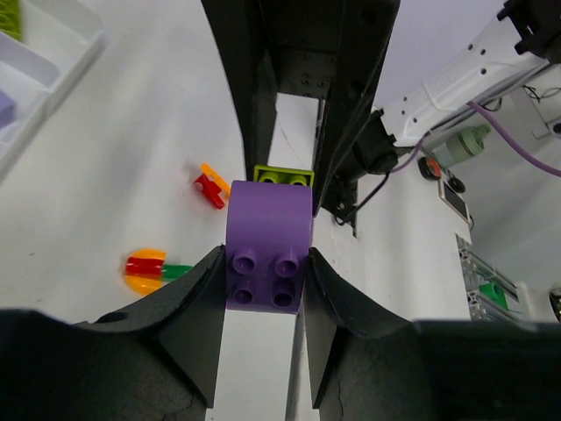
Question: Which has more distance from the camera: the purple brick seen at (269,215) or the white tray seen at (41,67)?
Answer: The white tray.

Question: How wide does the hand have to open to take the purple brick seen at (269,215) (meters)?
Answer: 0.031 m.

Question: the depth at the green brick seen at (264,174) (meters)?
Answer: 0.180 m.

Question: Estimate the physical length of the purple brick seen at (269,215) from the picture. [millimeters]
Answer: 52 mm.

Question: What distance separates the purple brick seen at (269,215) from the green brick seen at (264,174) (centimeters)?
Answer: 5.6 cm.

